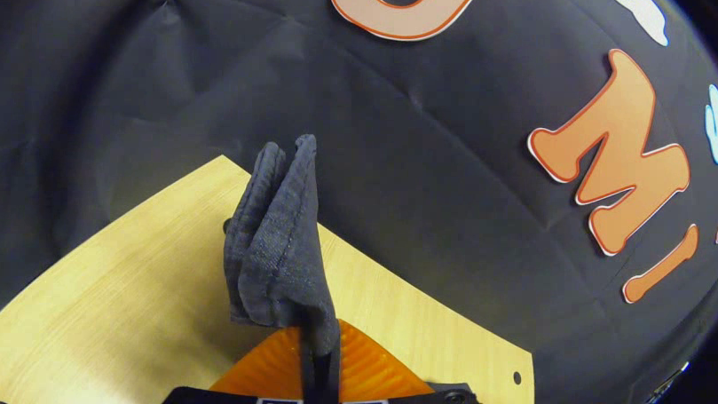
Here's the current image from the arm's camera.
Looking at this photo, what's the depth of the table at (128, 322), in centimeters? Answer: Approximately 21.0 centimeters.
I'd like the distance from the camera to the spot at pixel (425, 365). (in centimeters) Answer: 43.6 centimeters from the camera.
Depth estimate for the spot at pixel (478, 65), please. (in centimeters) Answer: I'd say 37.2 centimeters.
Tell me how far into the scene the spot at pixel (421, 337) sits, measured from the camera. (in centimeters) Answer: Close to 49.0 centimeters.
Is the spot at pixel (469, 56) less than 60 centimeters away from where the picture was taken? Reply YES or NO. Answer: YES
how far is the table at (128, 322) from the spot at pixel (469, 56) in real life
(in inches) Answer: Close to 24.5 inches.
